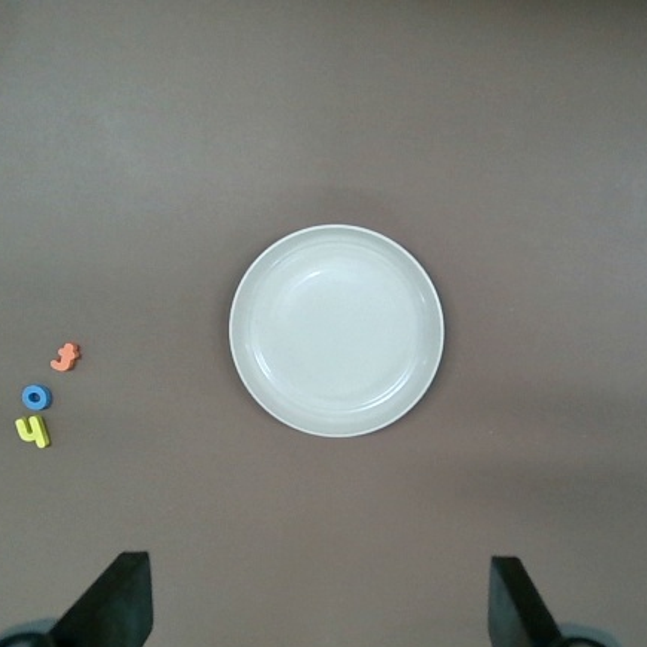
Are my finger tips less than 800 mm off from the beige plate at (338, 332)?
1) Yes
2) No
1
